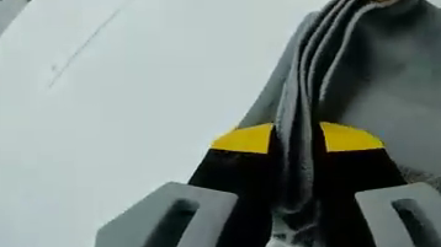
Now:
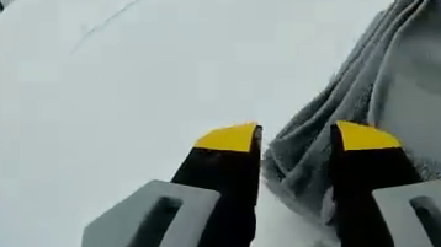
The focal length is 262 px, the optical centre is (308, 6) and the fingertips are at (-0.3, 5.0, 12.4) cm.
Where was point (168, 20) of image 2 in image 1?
[127, 47]
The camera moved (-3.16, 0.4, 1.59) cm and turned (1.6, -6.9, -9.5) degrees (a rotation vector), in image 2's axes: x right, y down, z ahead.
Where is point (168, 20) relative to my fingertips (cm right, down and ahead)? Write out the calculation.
Same point in image 1: (127, 47)
Lens distortion: too large to triangulate
Depth by eye ≈ 28.4 cm
Right of the camera ≈ -16.9 cm
Down from the camera ≈ 1.6 cm
Offset = (right, down, depth) - fingertips = (-16.9, 1.6, 28.4) - (-0.3, 5.0, 12.4) = (-16.6, -3.4, 16.0) cm
Between the fingers? no
